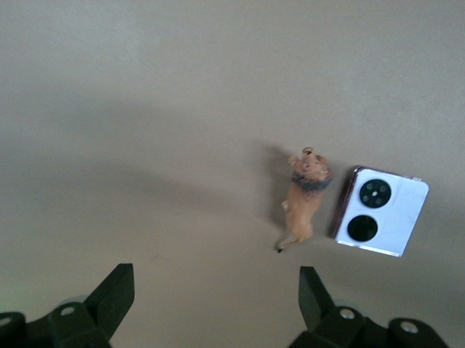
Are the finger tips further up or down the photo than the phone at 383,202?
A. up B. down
B
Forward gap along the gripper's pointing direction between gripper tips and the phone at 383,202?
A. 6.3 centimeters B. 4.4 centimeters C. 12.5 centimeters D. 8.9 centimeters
C
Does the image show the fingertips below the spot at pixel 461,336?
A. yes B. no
B
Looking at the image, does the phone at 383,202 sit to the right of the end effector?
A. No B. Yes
B
